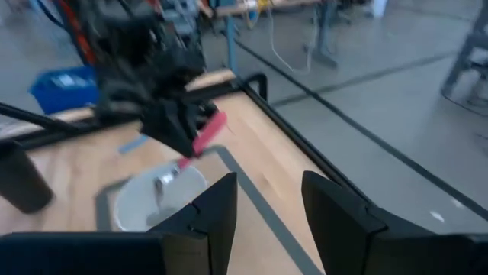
- 0.075 m forward along the gripper axis — would that still leave it short of the pink handle? True or false?
= True.
- What's the left-right separation from the fingertips to the pink handle? [meters] Digits only. Positive means right.
= -0.045
